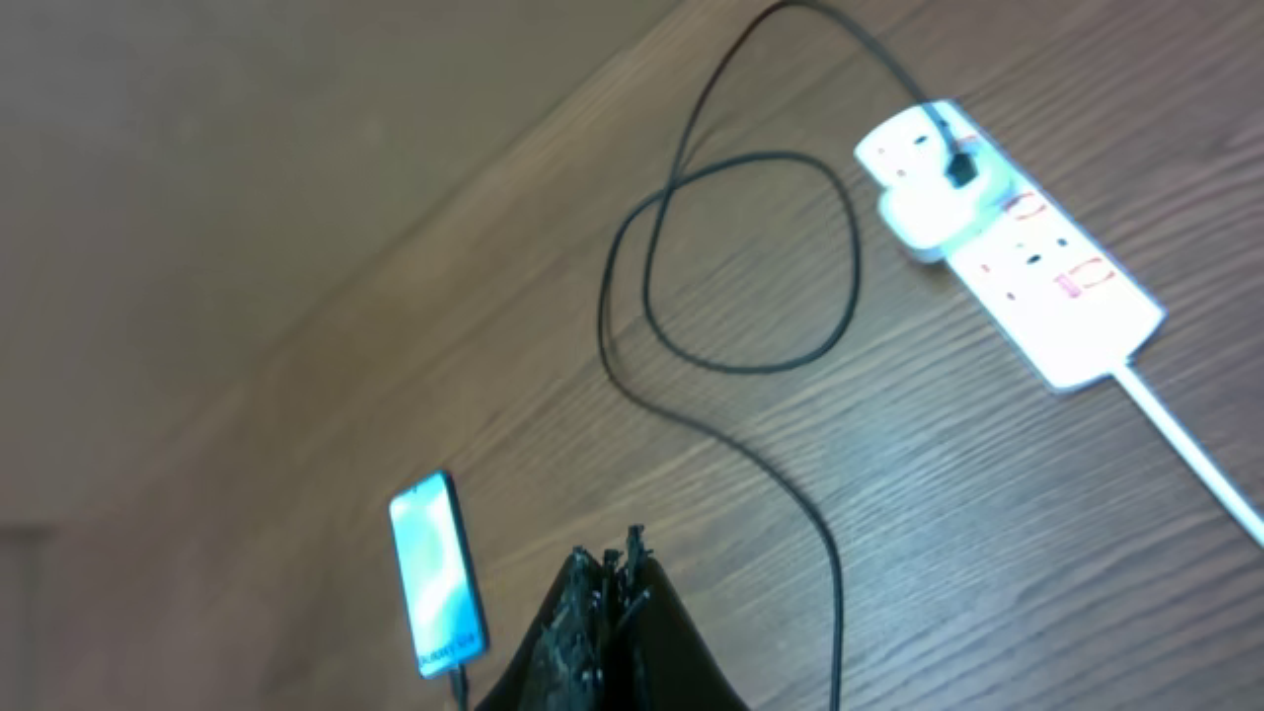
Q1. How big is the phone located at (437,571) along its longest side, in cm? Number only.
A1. 15.7

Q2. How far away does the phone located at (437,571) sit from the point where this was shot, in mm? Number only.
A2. 549

